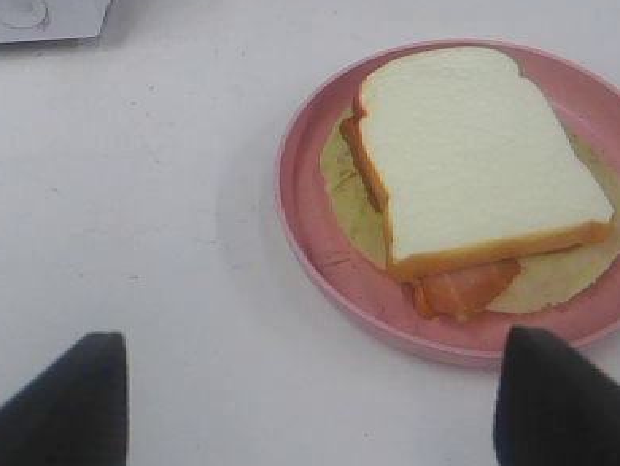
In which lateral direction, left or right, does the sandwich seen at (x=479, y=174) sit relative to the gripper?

For the sandwich seen at (x=479, y=174), it's right.

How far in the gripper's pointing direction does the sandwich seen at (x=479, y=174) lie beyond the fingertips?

25.9 centimetres from the fingertips.

